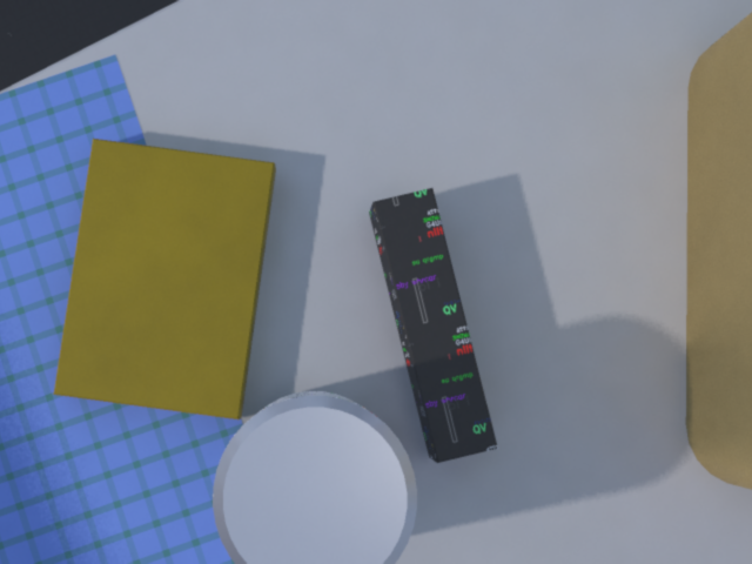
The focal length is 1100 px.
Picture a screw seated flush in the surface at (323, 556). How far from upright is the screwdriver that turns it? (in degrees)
0°
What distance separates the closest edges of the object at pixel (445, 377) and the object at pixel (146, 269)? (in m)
0.046 m
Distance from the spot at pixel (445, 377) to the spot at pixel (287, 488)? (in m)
0.108 m
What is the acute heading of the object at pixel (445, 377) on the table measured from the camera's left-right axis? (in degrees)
76°
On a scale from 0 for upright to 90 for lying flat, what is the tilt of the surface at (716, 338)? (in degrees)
0°
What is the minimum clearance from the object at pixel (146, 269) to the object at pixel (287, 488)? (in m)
0.004 m
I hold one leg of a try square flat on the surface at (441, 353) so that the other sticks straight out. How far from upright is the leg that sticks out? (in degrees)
0°
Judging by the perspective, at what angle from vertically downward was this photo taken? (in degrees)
6°
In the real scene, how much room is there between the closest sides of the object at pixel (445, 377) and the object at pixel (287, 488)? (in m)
0.016 m
